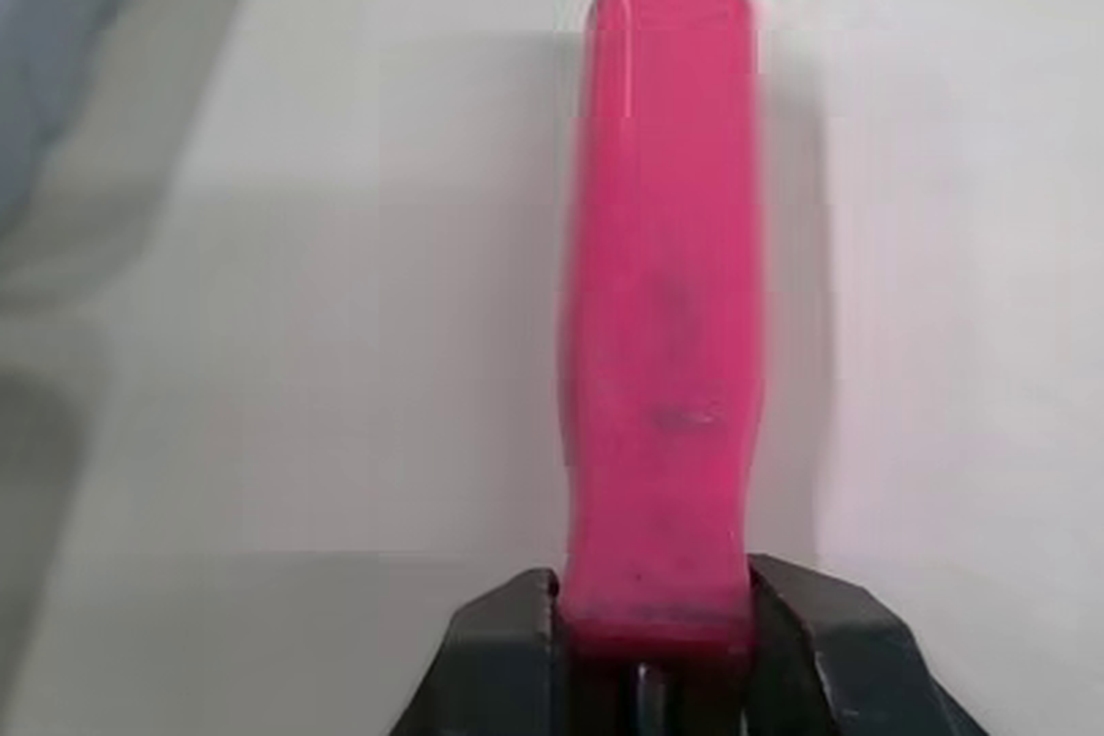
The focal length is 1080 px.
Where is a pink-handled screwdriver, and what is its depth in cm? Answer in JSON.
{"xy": [663, 295], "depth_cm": 9.5}
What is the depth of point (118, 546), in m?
0.10
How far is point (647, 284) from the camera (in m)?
0.10
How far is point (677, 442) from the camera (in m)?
0.09
